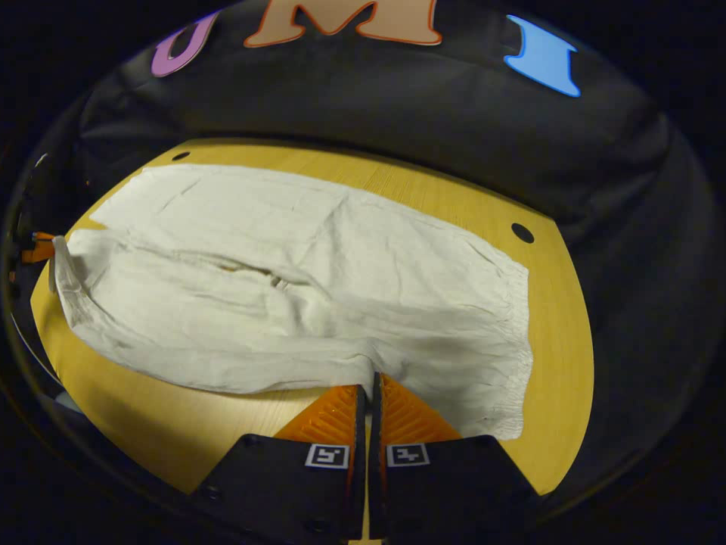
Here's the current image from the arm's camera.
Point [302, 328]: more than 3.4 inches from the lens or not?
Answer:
yep
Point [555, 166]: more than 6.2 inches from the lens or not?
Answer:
yep
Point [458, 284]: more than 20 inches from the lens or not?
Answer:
nope
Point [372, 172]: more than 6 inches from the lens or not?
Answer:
yep
